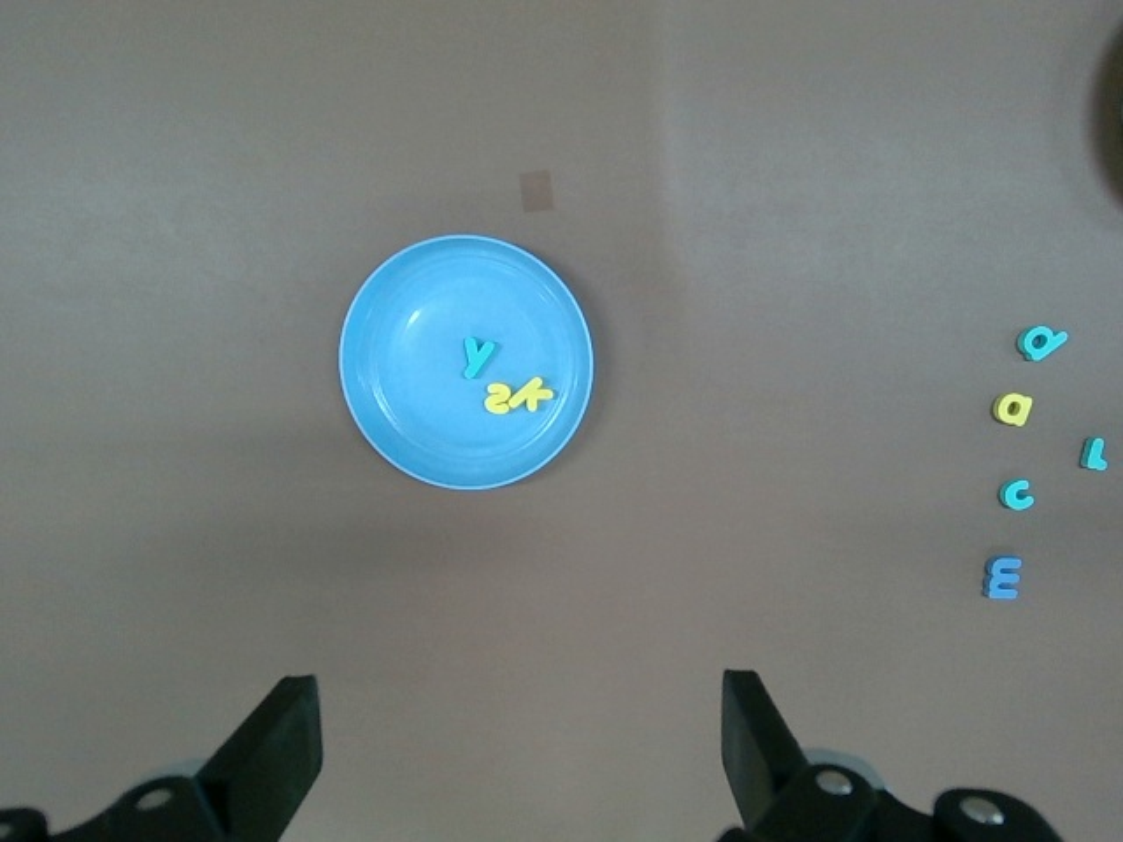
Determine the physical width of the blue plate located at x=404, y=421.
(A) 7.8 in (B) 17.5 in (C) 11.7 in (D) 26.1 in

(A) 7.8 in

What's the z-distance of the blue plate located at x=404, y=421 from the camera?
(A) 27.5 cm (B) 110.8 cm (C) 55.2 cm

(C) 55.2 cm

